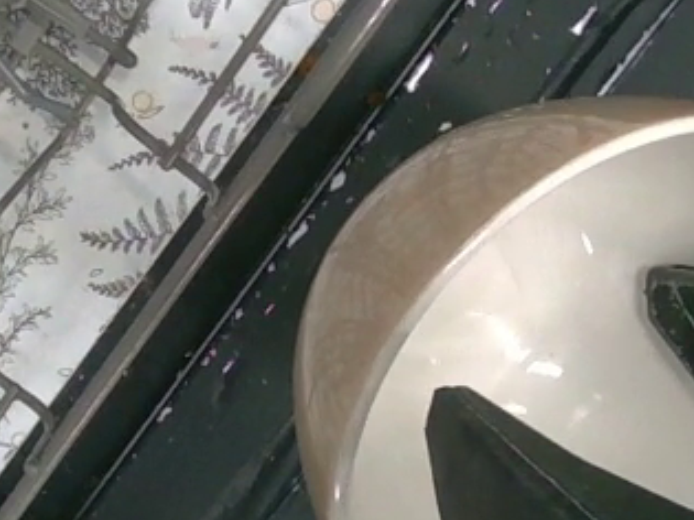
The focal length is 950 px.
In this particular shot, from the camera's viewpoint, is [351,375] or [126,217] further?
[126,217]

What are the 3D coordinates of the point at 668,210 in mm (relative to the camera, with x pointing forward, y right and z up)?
(201, 64, 10)

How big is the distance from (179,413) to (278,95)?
13.1 centimetres

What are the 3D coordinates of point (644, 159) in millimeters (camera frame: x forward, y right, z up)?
(189, 56, 19)

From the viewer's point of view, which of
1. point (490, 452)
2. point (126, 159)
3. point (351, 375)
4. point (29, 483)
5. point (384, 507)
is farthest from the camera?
point (29, 483)

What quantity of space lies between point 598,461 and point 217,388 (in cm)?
18.5

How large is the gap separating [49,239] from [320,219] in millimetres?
104

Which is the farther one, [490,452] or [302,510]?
[302,510]

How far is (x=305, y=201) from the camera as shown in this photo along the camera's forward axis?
35.8cm

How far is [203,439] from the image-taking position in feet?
1.234

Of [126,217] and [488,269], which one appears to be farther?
[126,217]

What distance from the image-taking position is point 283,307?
1.202ft

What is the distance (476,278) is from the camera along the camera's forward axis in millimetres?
210

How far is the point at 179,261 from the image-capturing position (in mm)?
360

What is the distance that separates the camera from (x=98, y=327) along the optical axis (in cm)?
36.3

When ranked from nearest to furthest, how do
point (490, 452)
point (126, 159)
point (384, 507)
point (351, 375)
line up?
point (490, 452) → point (351, 375) → point (384, 507) → point (126, 159)

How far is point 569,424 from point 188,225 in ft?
0.591

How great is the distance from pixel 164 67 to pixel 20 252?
90mm

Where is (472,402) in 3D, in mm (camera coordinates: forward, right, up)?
(135, 17, -20)

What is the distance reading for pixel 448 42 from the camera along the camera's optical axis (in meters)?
0.348

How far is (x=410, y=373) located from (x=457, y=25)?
17.5 centimetres

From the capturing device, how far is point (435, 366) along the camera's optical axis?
21.5cm

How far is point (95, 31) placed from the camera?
324 mm
